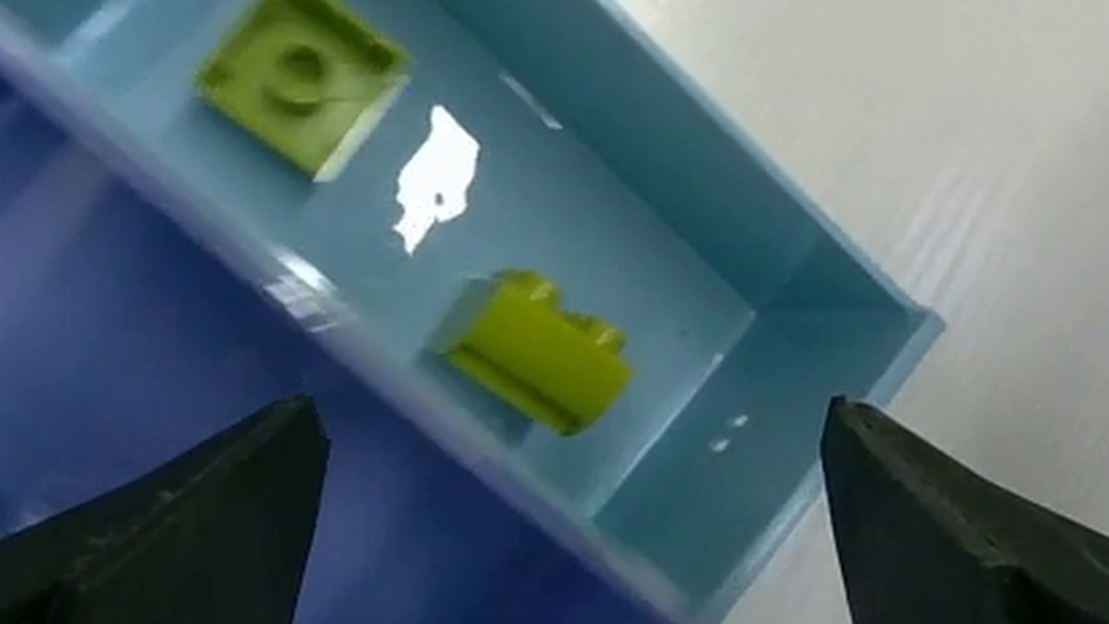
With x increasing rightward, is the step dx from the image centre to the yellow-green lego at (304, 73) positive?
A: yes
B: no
B
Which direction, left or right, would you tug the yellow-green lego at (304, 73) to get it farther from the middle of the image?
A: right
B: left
B
